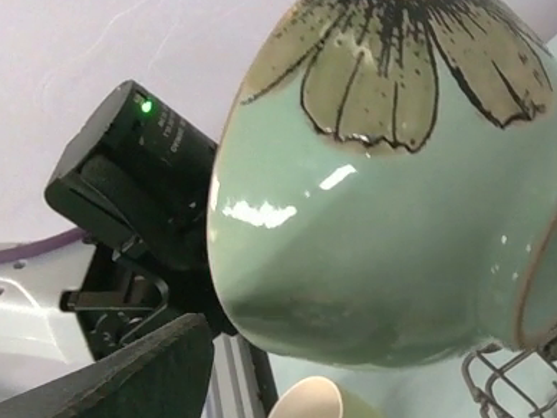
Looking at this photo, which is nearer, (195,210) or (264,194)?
(264,194)

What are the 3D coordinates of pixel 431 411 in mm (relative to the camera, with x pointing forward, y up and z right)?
(509, -174, 131)

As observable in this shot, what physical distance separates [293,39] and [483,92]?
4.2 cm

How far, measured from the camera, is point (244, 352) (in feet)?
2.504

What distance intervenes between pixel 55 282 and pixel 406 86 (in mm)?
274

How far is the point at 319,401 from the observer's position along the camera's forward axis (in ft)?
1.600

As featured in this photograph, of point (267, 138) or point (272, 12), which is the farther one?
point (272, 12)

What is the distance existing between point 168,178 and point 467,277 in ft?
0.605

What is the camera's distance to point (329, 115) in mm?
131

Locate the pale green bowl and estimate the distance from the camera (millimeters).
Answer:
(382,206), 127 millimeters

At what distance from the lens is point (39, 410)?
0.093 meters

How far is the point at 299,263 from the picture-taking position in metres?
0.134

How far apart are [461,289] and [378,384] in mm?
467

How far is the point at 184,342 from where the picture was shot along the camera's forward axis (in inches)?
5.26

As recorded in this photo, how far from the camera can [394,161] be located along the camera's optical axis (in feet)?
0.416

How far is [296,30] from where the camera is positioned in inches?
5.39

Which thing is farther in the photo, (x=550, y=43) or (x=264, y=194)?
(x=550, y=43)

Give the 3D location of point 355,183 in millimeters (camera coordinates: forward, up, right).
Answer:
(128, 5, 16)
